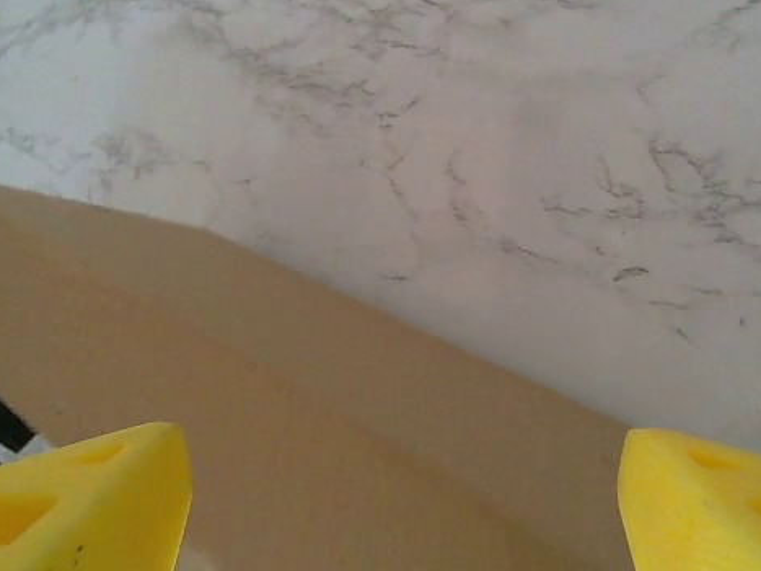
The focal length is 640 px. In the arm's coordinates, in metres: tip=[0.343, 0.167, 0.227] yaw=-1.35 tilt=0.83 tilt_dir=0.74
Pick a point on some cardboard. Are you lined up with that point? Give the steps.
Cardboard: at (21, 271)
Spot straight below the gripper: (639, 411)
Gap right in the image ~ -0.178 m
Gap up in the image ~ 0.047 m
Image right, in the arm's axes = (cos(yaw), sin(yaw)) = (cos(-1.35), sin(-1.35)) = (0.219, -0.976)
Image up, in the arm's axes = (-sin(yaw), cos(yaw)) = (0.976, 0.219)
Move = gap right * image right + gap up * image up = -0.178 * (0.219, -0.976) + 0.047 * (0.976, 0.219) = (0.007, 0.184) m
Goal = tip + move = (0.343, 0.167) + (0.007, 0.184) = (0.350, 0.351) m
Length of the move = sqrt(0.007**2 + 0.184**2) = 0.184 m
Lined up (within 0.02 m)? 0.184 >= 0.02, so no
